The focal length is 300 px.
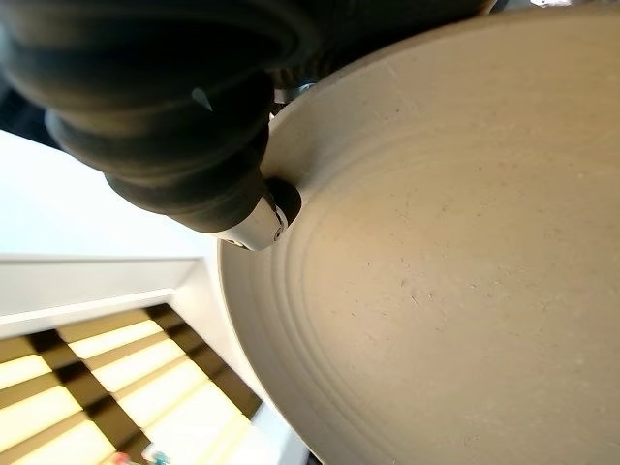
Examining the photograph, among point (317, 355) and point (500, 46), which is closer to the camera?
point (500, 46)

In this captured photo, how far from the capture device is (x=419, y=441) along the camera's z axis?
0.15 metres

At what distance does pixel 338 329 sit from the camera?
0.16 meters

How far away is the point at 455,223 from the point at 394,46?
68 mm

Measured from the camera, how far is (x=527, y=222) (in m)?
0.10

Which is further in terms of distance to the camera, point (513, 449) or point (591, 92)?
point (513, 449)

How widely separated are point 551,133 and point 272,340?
144 millimetres

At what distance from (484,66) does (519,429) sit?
0.14m

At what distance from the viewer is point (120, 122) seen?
4.9 centimetres

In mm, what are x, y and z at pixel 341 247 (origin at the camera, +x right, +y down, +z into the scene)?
(21, 0, 141)

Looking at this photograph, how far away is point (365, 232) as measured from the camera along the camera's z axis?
132 millimetres

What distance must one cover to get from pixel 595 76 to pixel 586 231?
0.158 feet

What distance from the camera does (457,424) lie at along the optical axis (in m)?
0.14

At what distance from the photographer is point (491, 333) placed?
0.12 m

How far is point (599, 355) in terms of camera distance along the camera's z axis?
10.6cm

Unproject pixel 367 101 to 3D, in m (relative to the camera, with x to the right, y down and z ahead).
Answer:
(0.021, -0.042, 0.089)

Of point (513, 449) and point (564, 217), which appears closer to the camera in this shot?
point (564, 217)

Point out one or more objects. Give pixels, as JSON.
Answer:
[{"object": "plate", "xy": [455, 253]}]
